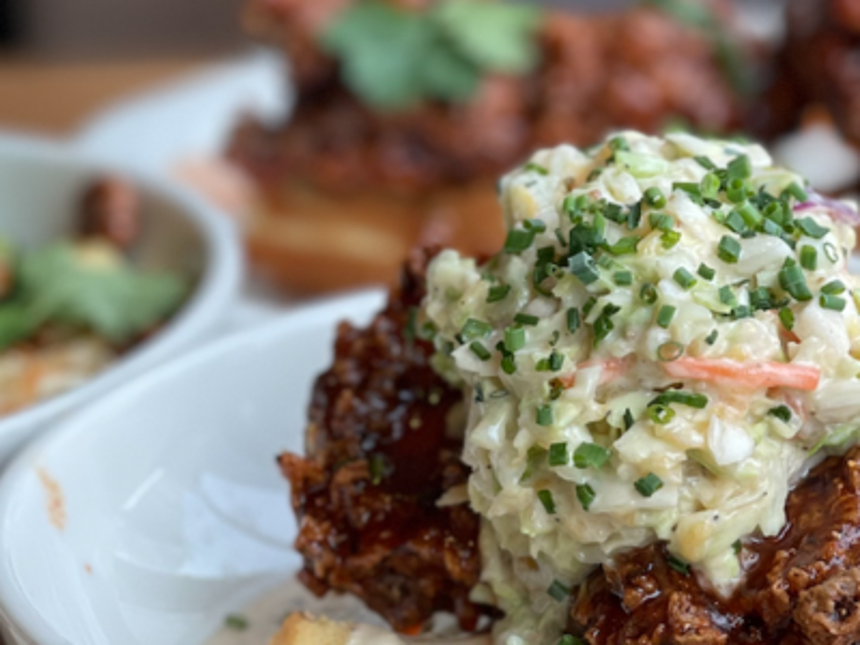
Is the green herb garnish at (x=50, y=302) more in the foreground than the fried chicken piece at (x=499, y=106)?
Yes.
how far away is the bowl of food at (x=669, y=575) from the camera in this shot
Approximately 50.4 cm.
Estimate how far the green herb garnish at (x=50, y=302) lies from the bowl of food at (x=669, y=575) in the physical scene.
I'd say 19.0 cm.
